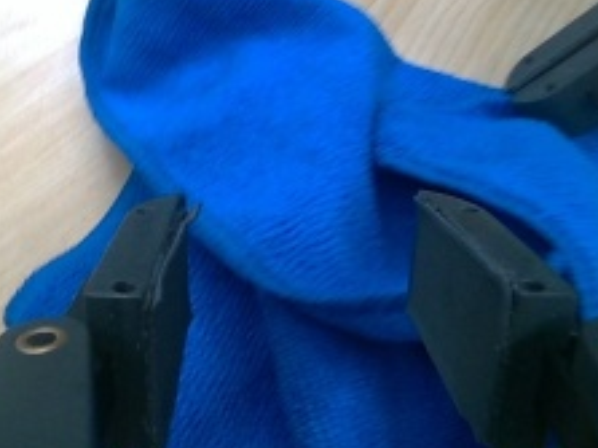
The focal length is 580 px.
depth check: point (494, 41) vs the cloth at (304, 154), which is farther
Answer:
Point (494, 41).
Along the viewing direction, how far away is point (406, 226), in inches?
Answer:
Roughly 6.0 in.
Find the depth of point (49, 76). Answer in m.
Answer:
Roughly 0.208 m.
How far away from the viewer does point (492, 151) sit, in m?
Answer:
Roughly 0.159 m.
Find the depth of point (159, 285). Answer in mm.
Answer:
Roughly 75 mm.
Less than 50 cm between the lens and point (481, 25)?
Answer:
Yes.
